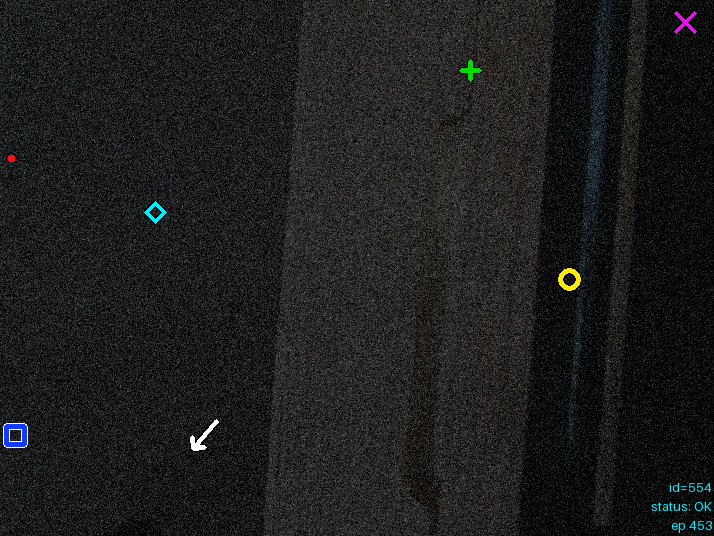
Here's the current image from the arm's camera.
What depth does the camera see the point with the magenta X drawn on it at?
From where the picture was taken, the point with the magenta X drawn on it is about 0.133 m away.

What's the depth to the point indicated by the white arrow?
The camera is separated from the point indicated by the white arrow by 0.350 m.

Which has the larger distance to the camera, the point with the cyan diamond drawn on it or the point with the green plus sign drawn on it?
As for the point with the cyan diamond drawn on it and the point with the green plus sign drawn on it, the farther away is the point with the cyan diamond drawn on it.

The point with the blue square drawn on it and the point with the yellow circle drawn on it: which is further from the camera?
Out of the point with the blue square drawn on it and the point with the yellow circle drawn on it, the one further from the camera is the point with the blue square drawn on it.

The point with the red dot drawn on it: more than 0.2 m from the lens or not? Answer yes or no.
yes

